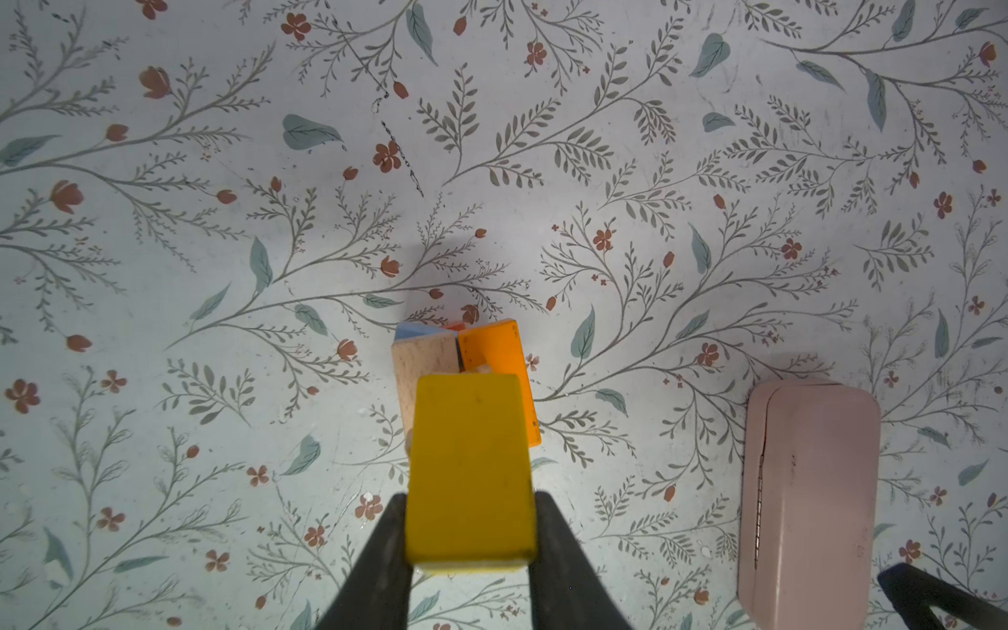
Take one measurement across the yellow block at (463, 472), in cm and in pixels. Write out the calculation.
Physical size ≈ 2.9 cm
Endpoints: (410, 472), (531, 472)
Size in pixels = 531 - 410 = 121 px
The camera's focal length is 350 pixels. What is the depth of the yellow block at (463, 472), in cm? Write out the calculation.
Distance = focal length · physical size / size in pixels = 350 · 2.9 / 121 = 8.4 cm
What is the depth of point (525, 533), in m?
0.078
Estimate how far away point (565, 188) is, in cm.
22.4
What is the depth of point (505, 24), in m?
0.213
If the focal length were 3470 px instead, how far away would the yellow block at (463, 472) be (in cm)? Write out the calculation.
Distance = focal length · physical size / size in pixels = 3470 · 2.9 / 121 = 83.2 cm
